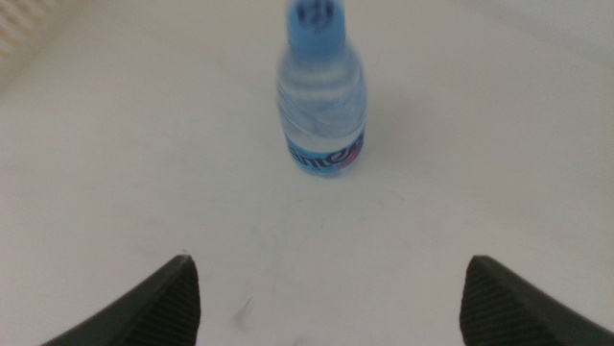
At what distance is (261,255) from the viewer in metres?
0.359

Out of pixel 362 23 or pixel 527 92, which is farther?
pixel 362 23

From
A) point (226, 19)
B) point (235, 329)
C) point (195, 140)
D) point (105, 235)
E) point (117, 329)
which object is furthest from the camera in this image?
point (226, 19)

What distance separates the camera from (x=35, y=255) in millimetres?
369

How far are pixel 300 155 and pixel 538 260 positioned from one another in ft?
0.681

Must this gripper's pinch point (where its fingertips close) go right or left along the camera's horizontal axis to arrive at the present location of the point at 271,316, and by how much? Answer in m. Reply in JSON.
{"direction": "left", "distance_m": 0.035}

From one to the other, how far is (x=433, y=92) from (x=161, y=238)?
281mm

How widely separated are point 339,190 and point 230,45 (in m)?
0.190

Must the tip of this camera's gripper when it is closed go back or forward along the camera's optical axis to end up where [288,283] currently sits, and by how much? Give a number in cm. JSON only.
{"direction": "forward", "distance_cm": 23.1}

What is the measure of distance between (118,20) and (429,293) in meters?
0.409

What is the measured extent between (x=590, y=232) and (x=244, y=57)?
0.346 m

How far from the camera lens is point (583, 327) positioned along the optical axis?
0.080 m

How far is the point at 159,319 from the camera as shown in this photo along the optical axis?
92 mm

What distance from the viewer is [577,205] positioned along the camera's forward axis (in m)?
0.363

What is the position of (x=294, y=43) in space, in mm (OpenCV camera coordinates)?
(-8, -71, 241)

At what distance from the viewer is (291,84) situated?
0.268m

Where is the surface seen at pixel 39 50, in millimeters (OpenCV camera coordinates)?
(-273, -124, 444)

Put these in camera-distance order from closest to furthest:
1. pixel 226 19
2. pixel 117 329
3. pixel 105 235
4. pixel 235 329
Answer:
pixel 117 329 → pixel 235 329 → pixel 105 235 → pixel 226 19

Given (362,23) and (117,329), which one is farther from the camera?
(362,23)

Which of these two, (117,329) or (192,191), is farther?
(192,191)

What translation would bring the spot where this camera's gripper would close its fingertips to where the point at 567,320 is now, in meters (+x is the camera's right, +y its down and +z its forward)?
(0.043, -0.004, -0.036)

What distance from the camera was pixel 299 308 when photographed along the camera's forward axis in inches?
13.47

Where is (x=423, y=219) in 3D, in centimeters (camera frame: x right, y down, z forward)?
(9.8, 4.0, 36.7)

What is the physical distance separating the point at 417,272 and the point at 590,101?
230mm

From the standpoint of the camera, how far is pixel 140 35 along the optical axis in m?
0.453

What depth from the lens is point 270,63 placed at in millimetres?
430

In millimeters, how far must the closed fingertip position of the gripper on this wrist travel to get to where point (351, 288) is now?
239
